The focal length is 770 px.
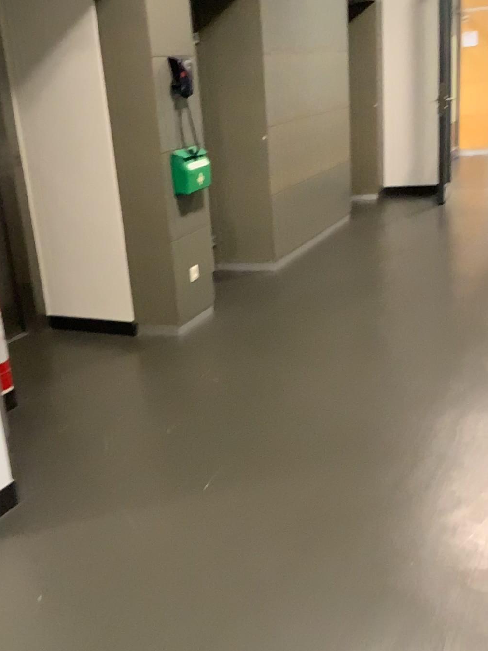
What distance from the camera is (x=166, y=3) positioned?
14.2 feet

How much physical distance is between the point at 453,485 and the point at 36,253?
119 inches

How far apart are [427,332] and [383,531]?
2.10 m

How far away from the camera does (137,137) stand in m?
4.36

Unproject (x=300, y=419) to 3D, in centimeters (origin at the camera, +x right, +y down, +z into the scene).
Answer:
(25, 42, 345)

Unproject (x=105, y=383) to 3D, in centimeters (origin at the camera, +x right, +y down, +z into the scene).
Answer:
(-73, 30, 401)

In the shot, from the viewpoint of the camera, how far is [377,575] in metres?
2.33

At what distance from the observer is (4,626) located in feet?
7.25

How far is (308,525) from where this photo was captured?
2.62m

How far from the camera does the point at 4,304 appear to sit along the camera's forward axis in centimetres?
486

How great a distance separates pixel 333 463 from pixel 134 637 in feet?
3.82

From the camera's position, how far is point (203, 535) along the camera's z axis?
260 centimetres

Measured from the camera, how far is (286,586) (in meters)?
2.30

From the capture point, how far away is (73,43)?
4.27 meters

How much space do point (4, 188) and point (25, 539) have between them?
8.75 ft

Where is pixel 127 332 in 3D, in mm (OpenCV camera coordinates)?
(-718, 46, 4717)

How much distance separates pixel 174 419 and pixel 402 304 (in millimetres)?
2081

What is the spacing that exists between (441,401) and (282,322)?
1.47 m
